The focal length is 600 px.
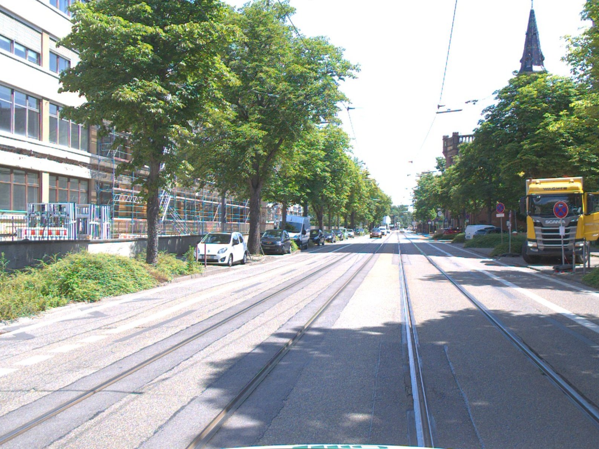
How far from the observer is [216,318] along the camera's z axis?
34.1 feet

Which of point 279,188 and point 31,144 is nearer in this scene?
point 31,144

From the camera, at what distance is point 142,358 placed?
23.6 feet

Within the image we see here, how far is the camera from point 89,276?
14.6 meters

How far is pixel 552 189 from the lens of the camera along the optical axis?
26556 millimetres

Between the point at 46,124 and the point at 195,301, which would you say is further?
the point at 46,124

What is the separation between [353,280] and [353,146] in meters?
46.3

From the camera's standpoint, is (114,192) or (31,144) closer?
(31,144)

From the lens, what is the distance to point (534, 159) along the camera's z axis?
3420 cm

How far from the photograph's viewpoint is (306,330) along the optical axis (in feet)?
29.0

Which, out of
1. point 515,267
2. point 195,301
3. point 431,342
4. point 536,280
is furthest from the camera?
point 515,267

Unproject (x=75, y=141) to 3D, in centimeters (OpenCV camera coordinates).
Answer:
(-1566, -554, 4249)

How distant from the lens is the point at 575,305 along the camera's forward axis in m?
12.4

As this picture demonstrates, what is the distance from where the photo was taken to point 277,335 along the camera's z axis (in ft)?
28.7

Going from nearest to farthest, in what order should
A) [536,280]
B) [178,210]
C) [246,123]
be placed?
[536,280]
[246,123]
[178,210]

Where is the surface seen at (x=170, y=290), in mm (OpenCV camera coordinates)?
(-3330, 1612, 15609)

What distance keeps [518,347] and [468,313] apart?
3140mm

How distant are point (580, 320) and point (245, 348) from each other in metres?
6.05

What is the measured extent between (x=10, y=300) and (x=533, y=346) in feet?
29.1

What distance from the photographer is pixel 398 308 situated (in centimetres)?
1155

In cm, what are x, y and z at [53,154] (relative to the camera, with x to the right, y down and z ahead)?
(-1503, -406, 3717)

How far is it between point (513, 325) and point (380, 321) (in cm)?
210

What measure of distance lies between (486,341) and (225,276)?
1314 cm
